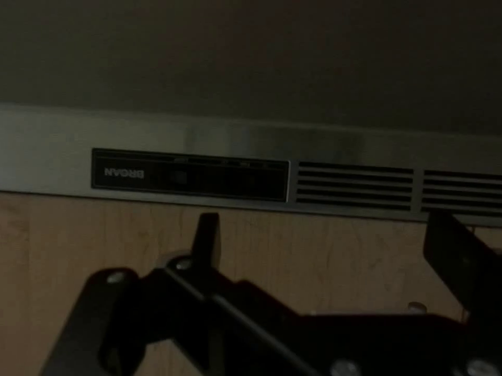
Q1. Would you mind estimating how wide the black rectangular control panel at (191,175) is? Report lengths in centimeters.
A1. 2.9 centimeters

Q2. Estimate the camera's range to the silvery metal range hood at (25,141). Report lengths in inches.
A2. Roughly 11.0 inches.

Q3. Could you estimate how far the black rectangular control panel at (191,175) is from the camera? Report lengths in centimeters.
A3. The black rectangular control panel at (191,175) sits about 27.8 centimeters away.

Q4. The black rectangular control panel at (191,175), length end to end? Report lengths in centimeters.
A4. I make the black rectangular control panel at (191,175) about 14.3 centimeters.

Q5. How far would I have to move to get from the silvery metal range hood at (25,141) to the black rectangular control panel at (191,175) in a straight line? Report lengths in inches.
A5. Just about 4.9 inches.

